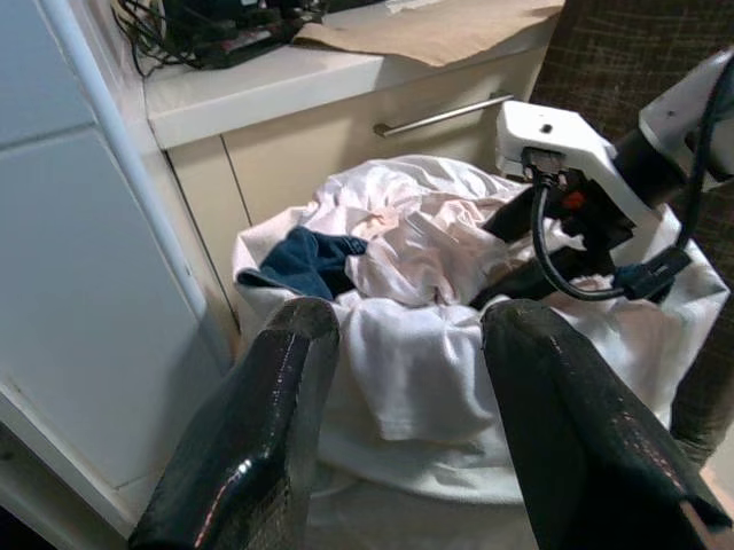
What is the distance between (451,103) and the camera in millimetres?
595

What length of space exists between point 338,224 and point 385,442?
224 mm

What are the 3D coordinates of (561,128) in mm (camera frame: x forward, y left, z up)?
(251, -103, 79)

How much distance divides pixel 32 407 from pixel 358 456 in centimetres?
21.1

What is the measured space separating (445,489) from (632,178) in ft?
0.66

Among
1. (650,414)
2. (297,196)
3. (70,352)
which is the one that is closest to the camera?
(650,414)

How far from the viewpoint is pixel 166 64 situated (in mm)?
631

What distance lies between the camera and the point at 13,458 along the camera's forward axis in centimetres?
30.1

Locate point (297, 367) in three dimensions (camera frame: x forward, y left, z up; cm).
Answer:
(7.0, 1.1, -1.4)

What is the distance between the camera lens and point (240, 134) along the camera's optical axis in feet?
1.65

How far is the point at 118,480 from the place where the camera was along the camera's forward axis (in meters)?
0.36

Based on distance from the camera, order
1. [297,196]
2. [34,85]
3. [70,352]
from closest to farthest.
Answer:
[34,85], [70,352], [297,196]

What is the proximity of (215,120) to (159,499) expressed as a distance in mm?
482

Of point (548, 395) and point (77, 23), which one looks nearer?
point (548, 395)

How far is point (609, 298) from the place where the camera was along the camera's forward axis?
0.25 metres

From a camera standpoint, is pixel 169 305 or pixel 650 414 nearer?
pixel 650 414

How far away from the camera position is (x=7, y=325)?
262 mm

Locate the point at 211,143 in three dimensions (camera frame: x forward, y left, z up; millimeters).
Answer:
(494, 169, 139)

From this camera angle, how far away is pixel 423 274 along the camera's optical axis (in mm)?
310

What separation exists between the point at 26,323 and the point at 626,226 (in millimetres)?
345

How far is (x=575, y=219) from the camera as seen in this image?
0.27 metres

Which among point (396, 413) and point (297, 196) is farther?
point (297, 196)

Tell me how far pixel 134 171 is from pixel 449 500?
25.5 cm
